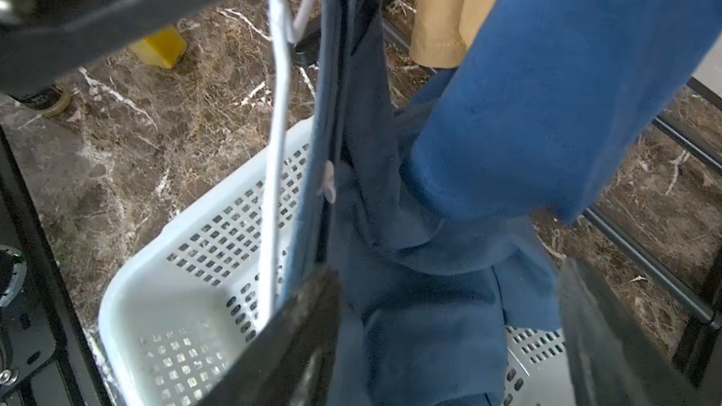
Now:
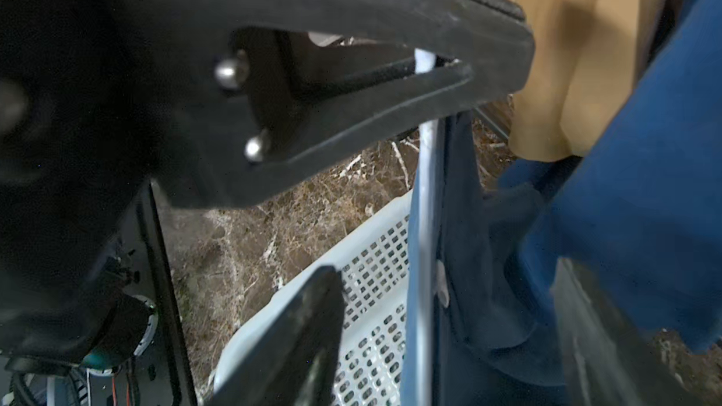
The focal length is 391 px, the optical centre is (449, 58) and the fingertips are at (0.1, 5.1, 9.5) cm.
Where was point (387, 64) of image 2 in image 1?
out of view
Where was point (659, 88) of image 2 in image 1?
out of view
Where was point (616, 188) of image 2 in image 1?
[495, 69]
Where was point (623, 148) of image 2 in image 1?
[502, 25]
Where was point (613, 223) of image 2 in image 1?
[491, 106]
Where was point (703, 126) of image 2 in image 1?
out of view
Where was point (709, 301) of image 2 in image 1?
[575, 173]
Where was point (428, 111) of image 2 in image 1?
out of view
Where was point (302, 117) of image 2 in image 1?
out of view
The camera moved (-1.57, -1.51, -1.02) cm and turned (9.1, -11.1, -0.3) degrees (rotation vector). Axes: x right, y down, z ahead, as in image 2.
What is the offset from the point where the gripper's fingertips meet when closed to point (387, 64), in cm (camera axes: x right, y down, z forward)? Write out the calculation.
In image 1: out of view, so can't triangulate
Estimated depth ≈ 10.7 cm
Right of the camera = (x − centre x) × depth ÷ focal length = (387 − 449) × 10.7 ÷ 391 = -1.7 cm
Down from the camera = (y − centre y) × depth ÷ focal length = (64 − 58) × 10.7 ÷ 391 = 0.2 cm
Offset = (right, down, depth) − fingertips = (-1.7, 0.2, 10.7) − (0.1, 5.1, 9.5) = (-1.8, -4.9, 1.2) cm
If I closed now, would that point be between the fingertips? no
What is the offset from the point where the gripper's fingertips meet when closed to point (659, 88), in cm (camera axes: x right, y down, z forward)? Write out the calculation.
In image 1: out of view, so can't triangulate
Estimated depth ≈ 11.3 cm
Right of the camera = (x − centre x) × depth ÷ focal length = (659 − 449) × 11.3 ÷ 391 = 6.1 cm
Down from the camera = (y − centre y) × depth ÷ focal length = (88 − 58) × 11.3 ÷ 391 = 0.9 cm
Offset = (right, down, depth) − fingertips = (6.1, 0.9, 11.3) − (0.1, 5.1, 9.5) = (6.0, -4.2, 1.8) cm
If I closed now, would that point be between the fingertips? no
